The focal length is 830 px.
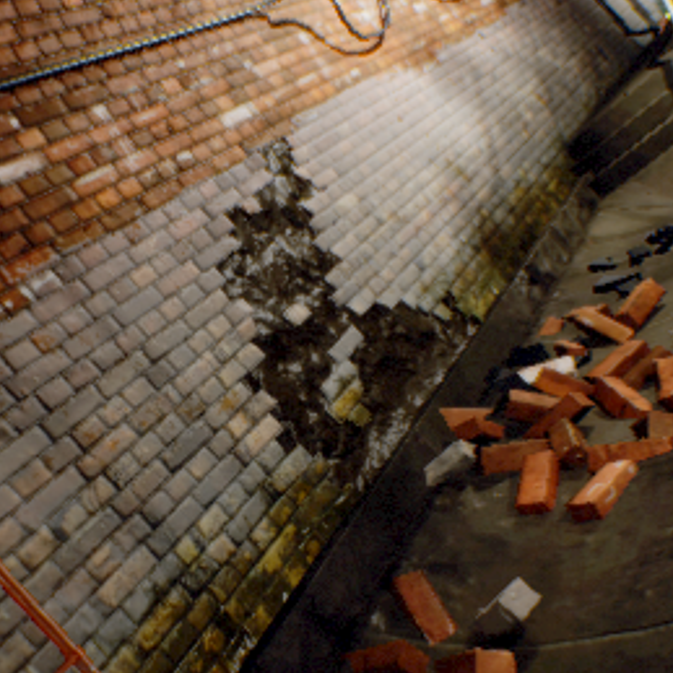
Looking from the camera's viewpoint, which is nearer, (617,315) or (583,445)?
(583,445)

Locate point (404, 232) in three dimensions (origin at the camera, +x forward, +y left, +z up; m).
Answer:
(5.25, -0.37, 0.61)

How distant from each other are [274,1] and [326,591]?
3.82 metres

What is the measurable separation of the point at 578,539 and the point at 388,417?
1.22 meters

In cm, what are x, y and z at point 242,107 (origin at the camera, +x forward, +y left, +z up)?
(474, 55, 125)

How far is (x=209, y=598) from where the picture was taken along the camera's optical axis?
2853mm

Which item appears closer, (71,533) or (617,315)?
(71,533)

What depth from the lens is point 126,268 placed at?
346 cm

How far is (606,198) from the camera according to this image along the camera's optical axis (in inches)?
288

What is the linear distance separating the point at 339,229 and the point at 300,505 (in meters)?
1.87

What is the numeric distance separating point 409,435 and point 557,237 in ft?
9.91

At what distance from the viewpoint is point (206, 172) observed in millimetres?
4201

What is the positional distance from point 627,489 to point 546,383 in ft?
3.39

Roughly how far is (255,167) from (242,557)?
7.38 feet

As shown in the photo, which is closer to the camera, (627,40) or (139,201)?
(139,201)

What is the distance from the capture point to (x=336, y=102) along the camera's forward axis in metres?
5.55

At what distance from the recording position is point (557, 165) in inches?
303

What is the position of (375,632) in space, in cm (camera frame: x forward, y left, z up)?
(296, -13, -107)

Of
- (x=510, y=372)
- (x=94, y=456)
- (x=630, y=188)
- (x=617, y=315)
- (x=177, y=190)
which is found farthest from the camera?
(x=630, y=188)

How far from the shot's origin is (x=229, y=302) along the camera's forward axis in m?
3.77

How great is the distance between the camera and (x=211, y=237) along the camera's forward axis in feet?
13.0

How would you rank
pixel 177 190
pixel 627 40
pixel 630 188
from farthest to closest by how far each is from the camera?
pixel 627 40, pixel 630 188, pixel 177 190

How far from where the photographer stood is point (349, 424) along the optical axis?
3890 mm
